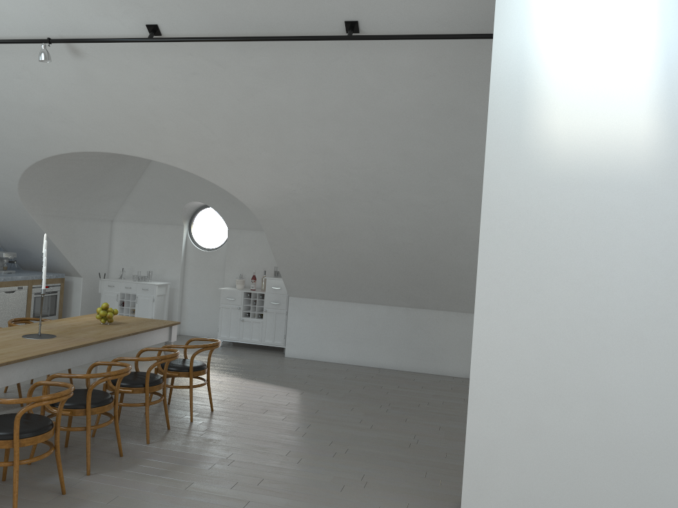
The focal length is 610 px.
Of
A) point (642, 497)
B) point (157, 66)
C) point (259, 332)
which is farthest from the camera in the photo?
point (259, 332)

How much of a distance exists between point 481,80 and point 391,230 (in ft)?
8.07

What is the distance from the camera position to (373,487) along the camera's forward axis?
14.8ft

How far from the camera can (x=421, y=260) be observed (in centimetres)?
781

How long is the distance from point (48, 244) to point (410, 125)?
6.24m

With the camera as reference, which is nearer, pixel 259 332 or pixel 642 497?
pixel 642 497

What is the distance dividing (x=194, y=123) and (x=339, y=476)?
3.95m

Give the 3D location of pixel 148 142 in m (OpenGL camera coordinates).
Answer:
(-2.18, 1.28, -6.96)

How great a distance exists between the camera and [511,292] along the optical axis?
357 cm

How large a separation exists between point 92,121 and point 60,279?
3.82 meters

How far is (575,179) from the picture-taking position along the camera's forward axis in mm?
3487

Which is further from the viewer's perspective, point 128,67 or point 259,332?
point 259,332

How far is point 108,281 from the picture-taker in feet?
32.7

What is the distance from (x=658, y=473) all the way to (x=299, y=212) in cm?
497

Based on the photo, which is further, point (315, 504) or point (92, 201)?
point (92, 201)

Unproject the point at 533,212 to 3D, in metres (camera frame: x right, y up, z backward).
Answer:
(1.12, 0.24, -3.54)

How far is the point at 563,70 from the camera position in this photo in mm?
3499

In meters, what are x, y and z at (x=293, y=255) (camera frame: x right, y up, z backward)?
(-0.62, -0.02, -8.29)

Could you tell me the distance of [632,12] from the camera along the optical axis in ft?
11.2

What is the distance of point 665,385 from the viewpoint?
3.39 m

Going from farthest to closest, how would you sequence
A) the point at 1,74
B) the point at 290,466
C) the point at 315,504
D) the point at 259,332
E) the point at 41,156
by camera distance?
the point at 259,332, the point at 41,156, the point at 1,74, the point at 290,466, the point at 315,504

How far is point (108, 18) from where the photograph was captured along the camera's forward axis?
5.64 meters

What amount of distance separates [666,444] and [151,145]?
5.81 m
